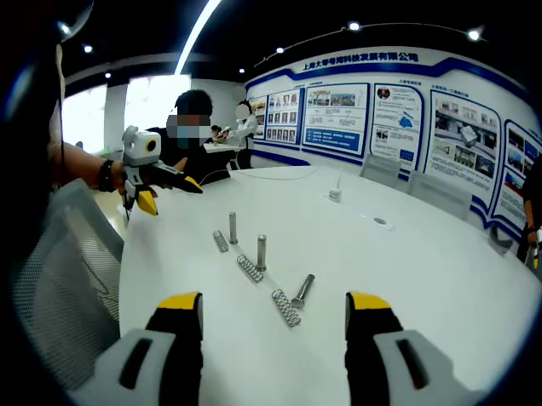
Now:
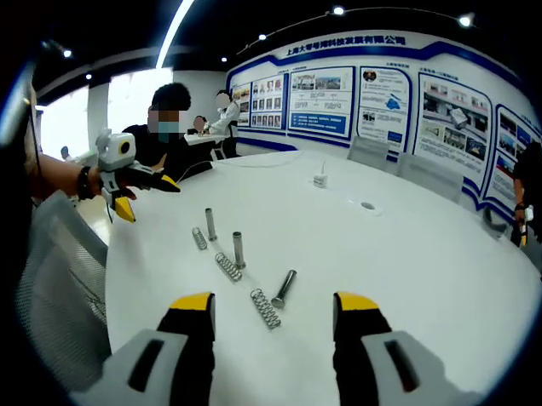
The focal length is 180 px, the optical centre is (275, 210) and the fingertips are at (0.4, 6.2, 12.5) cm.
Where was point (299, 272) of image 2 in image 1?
[317, 276]
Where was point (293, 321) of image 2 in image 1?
[311, 321]
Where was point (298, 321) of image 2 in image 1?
[315, 322]
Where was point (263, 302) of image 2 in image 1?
[284, 302]
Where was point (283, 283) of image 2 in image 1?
[302, 286]
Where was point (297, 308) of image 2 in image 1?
[315, 309]
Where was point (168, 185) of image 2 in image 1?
[191, 186]
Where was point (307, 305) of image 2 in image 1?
[324, 307]
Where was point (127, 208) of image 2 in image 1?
[150, 202]
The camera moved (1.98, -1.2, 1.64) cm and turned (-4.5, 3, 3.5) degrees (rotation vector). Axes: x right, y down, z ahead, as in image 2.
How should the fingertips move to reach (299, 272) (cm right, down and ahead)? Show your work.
Same point in image 1: (317, 276)
Lens distortion: too large to triangulate
Estimated depth ≈ 24.3 cm
Right of the camera ≈ 3.5 cm
Down from the camera ≈ 8.9 cm
Offset = (right, down, depth) − fingertips = (3.5, 8.9, 24.3) − (0.4, 6.2, 12.5) = (3.1, 2.7, 11.8) cm
If I closed now, would that point be between the fingertips? no
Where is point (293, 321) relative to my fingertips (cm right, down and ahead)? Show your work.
Same point in image 1: (311, 321)
Lens distortion: large, but it mostly cancels out here
Corrected for the turn = (311, 321) rotated by (4.5, -3, -3.5) degrees = (306, 299)
Shift in y = 299 − 321 = -22 px
Pixels from centre = 299 − 210 = 89 px
Depth = (focal length × move down − pixels from centre × move ahead) / shift = (180 × (-1.2) − 89 × 1.64) / (-22) = (-216 − 145.96) / (-22) = -361.96 / (-22) = 16.5 cm
Right of the camera ≈ 1.9 cm
Down from the camera ≈ 11.9 cm
Offset = (right, down, depth) − fingertips = (1.9, 11.9, 16.5) − (0.4, 6.2, 12.5) = (1.5, 5.7, 4.0) cm
If I closed now, would that point be between the fingertips? no
